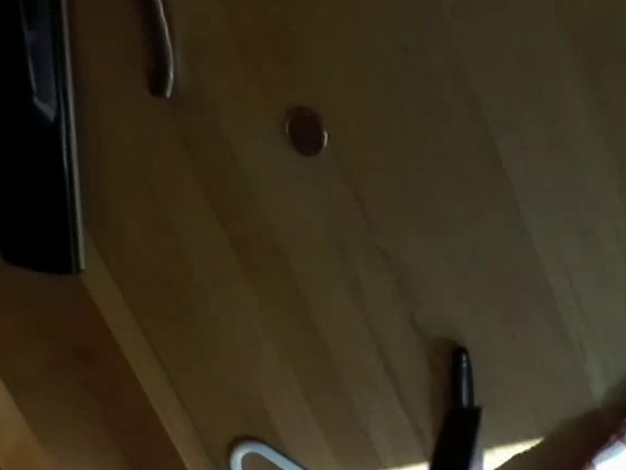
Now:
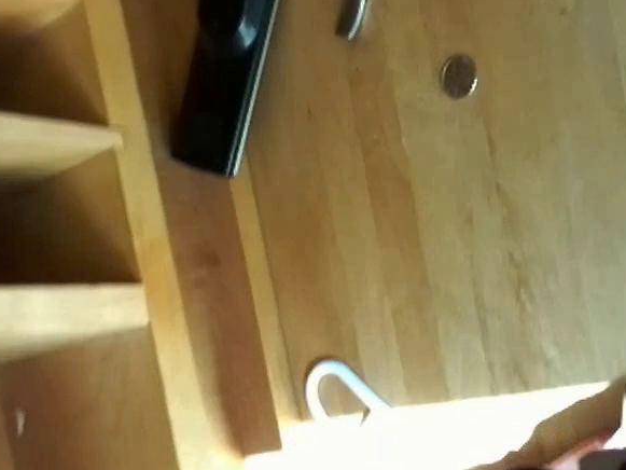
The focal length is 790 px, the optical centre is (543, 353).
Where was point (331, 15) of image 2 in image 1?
[139, 70]
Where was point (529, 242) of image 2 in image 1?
[427, 304]
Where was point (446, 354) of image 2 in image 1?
[368, 422]
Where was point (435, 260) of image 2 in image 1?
[331, 329]
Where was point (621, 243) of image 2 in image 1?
[524, 298]
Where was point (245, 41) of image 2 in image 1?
[46, 115]
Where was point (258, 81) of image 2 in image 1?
[75, 160]
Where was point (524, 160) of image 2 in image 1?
[401, 220]
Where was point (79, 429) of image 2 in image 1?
out of view
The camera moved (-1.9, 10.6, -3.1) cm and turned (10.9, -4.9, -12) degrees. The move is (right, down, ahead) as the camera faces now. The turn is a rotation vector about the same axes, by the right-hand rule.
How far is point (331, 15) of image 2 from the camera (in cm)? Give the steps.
Match in image 1: (139, 70)
Lens distortion: small
Corrected for the turn = (139, 70) rotated by (-10.9, 4.9, 12) degrees = (286, 173)
Parallax in y = 173 - 15 = 158 px
Pixels from centre = 173 - 353 = -180 px
Depth = (focal length * move down - pixels from centre * move ahead) / parallax = (790 * 10.6 - (-180) * (-3.1)) / 158 = (8374 - 558) / 158 = 7816 / 158 = 49.5 cm
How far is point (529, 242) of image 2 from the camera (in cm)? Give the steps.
Match in image 1: (427, 304)
Lens distortion: small
Corrected for the turn = (427, 304) rotated by (-10.9, 4.9, 12) degrees = (492, 438)
Parallax in y = 438 - 242 = 196 px
Pixels from centre = 438 - 353 = 85 px
Depth = (focal length * move down - pixels from centre * move ahead) / parallax = (790 * 10.6 - 85 * (-3.1)) / 196 = (8374 - (-263.5)) / 196 = 8637.5 / 196 = 44.1 cm
